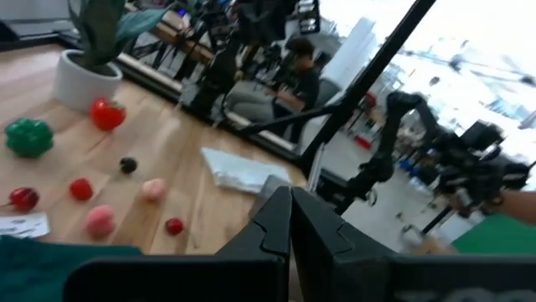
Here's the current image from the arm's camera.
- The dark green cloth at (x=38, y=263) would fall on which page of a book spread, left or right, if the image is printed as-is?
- Left.
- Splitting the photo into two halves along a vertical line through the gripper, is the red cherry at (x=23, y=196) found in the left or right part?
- Left.
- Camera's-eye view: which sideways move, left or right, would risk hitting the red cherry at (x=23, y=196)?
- Left.
